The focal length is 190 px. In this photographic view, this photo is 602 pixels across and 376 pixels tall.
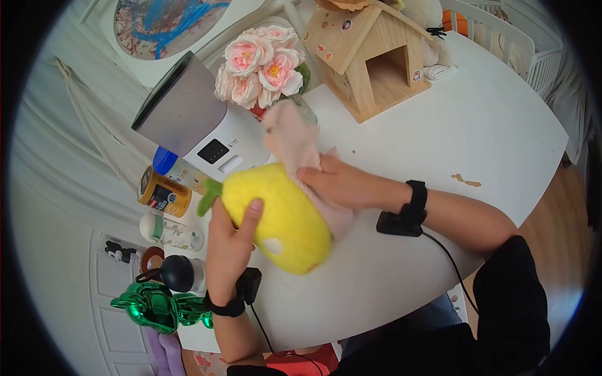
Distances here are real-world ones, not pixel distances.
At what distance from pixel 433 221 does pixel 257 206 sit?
8.93 inches

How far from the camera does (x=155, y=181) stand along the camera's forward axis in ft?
1.465

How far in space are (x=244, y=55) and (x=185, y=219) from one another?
1.819ft

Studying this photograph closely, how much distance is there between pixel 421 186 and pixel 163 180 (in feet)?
2.108

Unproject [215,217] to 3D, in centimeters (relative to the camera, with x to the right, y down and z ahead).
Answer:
(-12.1, 4.4, 23.6)

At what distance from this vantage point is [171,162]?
1.322 feet

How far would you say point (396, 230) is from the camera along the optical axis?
0.825 ft

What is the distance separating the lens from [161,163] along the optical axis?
0.393 metres

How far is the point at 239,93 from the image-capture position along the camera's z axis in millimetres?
313

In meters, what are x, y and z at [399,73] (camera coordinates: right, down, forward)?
(0.280, -0.330, 0.460)

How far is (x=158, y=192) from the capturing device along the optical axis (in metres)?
0.460

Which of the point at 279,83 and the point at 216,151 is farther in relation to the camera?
the point at 216,151

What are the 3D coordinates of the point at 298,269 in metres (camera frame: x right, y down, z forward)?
(-0.011, 0.127, 0.266)

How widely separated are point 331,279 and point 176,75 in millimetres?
450

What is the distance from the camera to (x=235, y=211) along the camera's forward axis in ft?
0.795

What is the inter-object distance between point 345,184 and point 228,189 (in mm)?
151

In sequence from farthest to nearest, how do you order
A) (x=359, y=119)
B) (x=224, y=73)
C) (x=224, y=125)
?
1. (x=359, y=119)
2. (x=224, y=125)
3. (x=224, y=73)

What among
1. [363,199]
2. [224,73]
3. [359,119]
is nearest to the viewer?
[363,199]

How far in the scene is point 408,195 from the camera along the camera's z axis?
21.0cm

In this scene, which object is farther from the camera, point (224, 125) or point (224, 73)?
point (224, 125)

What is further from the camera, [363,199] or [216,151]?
[216,151]

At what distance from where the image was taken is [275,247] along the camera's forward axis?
0.252 meters

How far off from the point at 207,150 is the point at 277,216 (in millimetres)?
258
